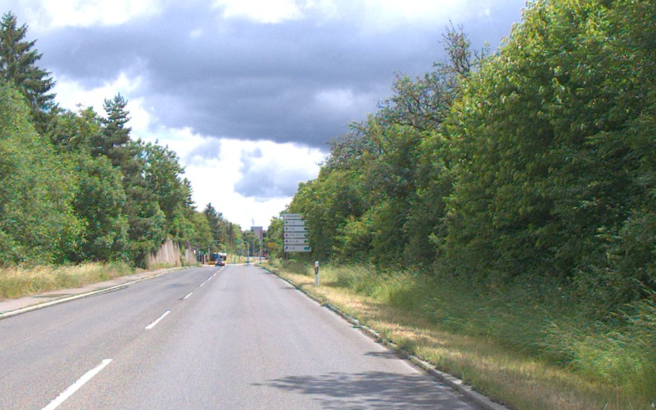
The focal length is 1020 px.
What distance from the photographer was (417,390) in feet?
37.6

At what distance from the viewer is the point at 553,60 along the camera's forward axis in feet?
61.9

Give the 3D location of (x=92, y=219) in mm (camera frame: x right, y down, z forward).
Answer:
(-14588, 865, 62609)

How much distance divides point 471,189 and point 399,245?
676 inches

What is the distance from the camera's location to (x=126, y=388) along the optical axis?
11.4m

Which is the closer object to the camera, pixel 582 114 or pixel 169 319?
pixel 582 114

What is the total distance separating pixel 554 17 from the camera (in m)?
18.5

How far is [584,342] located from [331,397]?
3.84 metres

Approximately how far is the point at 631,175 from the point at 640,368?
7987 mm

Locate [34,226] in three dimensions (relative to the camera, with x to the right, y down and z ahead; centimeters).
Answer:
(-1223, 85, 4189)

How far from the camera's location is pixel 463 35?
45094 millimetres

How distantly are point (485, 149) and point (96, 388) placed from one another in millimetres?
16488

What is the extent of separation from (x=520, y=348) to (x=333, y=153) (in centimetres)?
6063

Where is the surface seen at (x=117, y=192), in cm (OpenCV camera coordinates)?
(-1321, -76, 6367)

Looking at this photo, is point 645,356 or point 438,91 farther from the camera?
point 438,91

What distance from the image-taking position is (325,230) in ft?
232

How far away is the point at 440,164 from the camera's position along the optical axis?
35638 millimetres

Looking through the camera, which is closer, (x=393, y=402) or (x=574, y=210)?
(x=393, y=402)

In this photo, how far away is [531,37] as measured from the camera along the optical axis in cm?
2169

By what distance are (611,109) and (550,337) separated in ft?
23.7

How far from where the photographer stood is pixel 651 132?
18158 mm

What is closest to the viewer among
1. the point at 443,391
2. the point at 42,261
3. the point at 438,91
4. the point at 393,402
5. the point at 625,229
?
the point at 393,402

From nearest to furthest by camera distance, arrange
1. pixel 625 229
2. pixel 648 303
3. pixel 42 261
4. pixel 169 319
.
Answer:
pixel 648 303 < pixel 625 229 < pixel 169 319 < pixel 42 261
